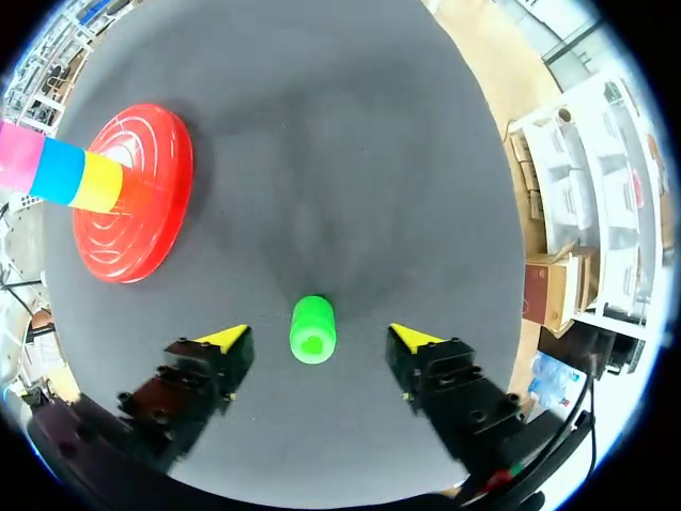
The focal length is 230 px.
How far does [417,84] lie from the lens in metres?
0.15

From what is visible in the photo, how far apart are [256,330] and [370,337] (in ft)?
0.28

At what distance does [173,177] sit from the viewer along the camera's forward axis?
0.405 feet

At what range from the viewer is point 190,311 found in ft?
0.49

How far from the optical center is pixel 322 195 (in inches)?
5.98

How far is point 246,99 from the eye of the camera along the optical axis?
0.463 feet

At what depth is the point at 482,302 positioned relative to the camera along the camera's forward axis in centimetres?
16.6

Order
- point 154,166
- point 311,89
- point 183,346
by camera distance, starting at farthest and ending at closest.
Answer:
point 311,89, point 154,166, point 183,346

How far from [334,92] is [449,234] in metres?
0.14

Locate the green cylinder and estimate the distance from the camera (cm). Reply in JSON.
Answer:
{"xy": [312, 328], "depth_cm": 10.9}

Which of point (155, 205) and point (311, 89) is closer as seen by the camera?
point (155, 205)

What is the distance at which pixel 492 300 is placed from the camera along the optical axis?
0.17 m

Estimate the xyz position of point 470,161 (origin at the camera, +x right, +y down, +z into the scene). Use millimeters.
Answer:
(113, -79, 159)

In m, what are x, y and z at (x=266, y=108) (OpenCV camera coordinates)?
(-0.056, -0.116, 0.144)

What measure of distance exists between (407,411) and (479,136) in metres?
0.26

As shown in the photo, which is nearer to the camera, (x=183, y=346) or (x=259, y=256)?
(x=183, y=346)

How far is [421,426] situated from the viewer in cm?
17.2

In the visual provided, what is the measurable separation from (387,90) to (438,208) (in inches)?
4.28
